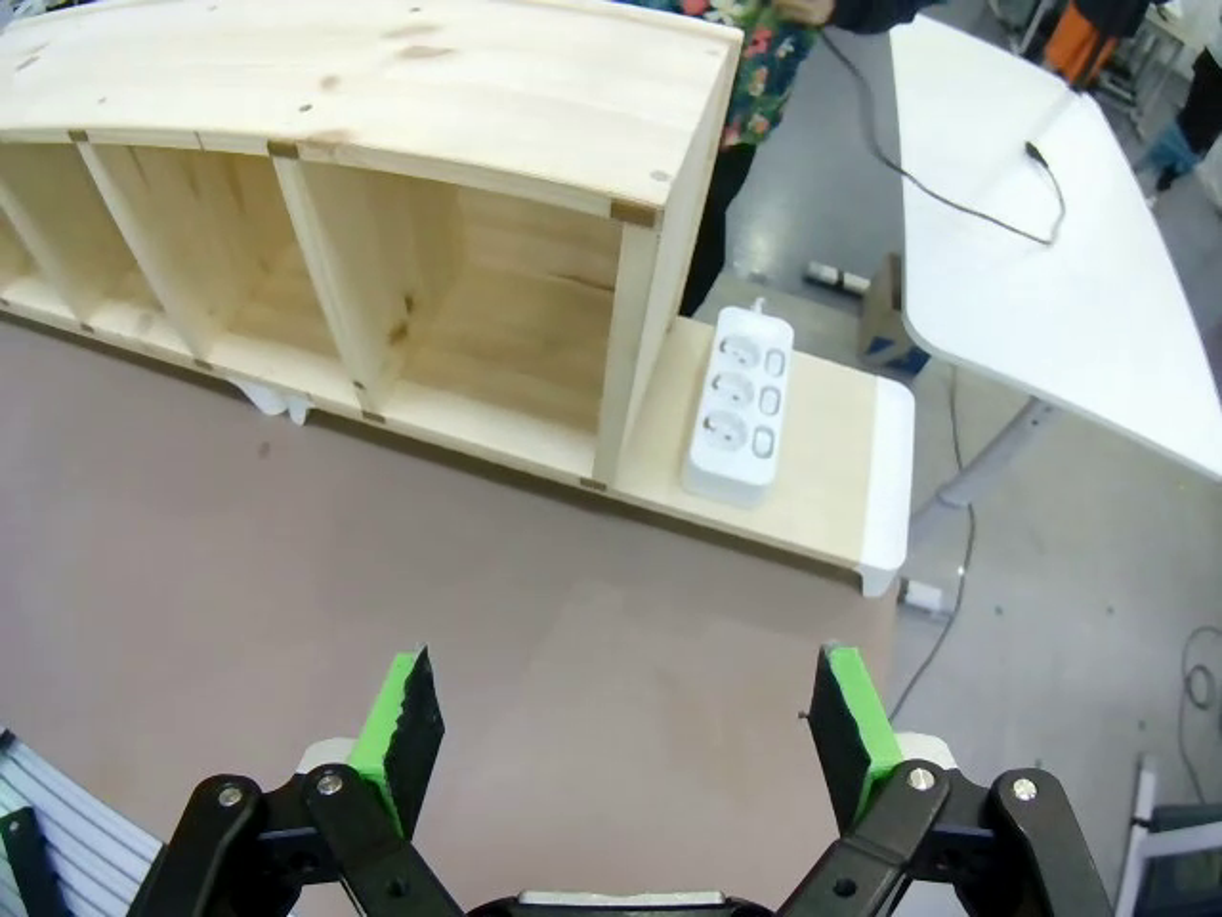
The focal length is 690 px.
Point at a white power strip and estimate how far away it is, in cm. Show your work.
Pixel: (732, 459)
Endpoints: (703, 391), (783, 410)
Size in pixels = √((783 - 703)² + (410 - 391)²) = 82 px
Actual size ≈ 6.7 cm
Distance = focal length · actual size / size in pixels = 690 · 6.7 / 82 = 56.4 cm
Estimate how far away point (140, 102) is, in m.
0.323
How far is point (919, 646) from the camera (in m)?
1.469
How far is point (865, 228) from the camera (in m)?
2.152
